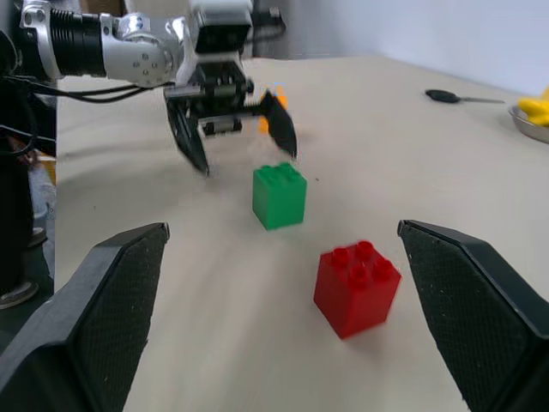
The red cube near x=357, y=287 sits 16 centimetres from the camera.
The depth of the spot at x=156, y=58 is 31 centimetres.
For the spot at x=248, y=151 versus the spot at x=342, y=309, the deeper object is the spot at x=248, y=151.
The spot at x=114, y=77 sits 32 centimetres from the camera.
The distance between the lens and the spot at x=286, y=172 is 25 centimetres.
